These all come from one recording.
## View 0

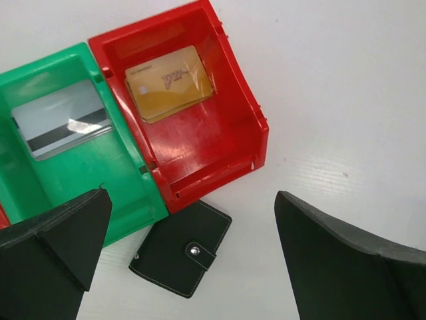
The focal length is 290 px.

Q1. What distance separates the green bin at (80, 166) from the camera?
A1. It's roughly 12.4 inches from the lens.

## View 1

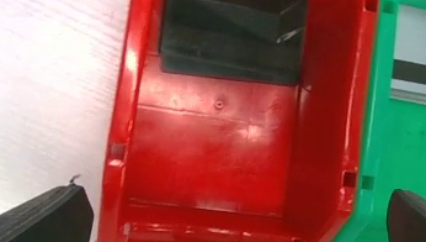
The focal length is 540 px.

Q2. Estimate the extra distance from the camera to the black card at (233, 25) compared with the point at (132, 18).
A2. Around 3.1 inches, I think.

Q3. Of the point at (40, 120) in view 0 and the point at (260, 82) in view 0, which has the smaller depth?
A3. Going with the point at (40, 120) in view 0.

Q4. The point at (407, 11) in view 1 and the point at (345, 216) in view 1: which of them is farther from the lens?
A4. The point at (407, 11) in view 1, by depth.

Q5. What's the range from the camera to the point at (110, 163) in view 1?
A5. About 9.6 inches from the camera.

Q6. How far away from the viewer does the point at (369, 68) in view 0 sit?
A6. Roughly 15.9 inches.

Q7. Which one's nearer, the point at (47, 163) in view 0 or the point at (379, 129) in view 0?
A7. The point at (47, 163) in view 0 sits closer.

